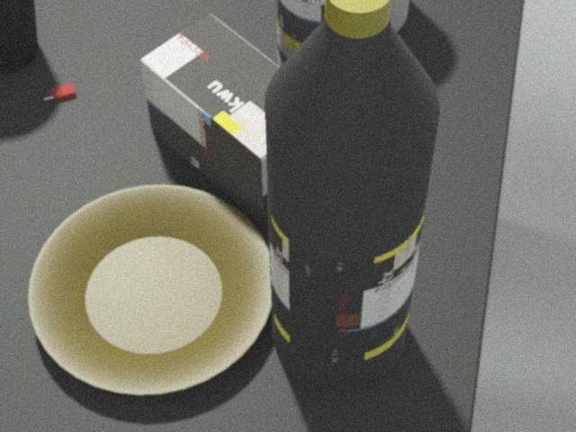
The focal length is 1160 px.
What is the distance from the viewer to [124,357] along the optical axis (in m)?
0.756

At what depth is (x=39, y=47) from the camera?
3.032ft

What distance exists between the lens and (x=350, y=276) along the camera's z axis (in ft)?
2.081

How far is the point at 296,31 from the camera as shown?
0.827 metres

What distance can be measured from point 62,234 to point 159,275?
7.3 centimetres

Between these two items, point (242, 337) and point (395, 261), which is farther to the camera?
point (242, 337)

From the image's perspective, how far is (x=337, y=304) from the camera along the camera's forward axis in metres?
0.659

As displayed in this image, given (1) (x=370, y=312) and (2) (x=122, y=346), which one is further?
(2) (x=122, y=346)

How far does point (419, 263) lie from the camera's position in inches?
31.69

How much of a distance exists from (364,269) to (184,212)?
0.221m

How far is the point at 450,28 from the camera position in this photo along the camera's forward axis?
0.933 metres

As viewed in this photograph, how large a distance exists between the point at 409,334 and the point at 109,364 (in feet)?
0.649

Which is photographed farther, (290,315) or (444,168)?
(444,168)

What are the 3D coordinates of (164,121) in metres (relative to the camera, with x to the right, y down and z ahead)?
(-0.090, -0.068, 0.847)

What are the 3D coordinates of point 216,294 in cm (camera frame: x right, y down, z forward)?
(-4.8, 5.3, 78.7)

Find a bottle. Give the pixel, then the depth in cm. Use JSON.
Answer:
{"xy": [346, 195], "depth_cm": 57.4}

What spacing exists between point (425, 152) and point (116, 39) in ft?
1.390

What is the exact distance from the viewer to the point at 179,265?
0.800 metres

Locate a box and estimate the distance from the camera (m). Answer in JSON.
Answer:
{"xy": [213, 107], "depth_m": 0.786}
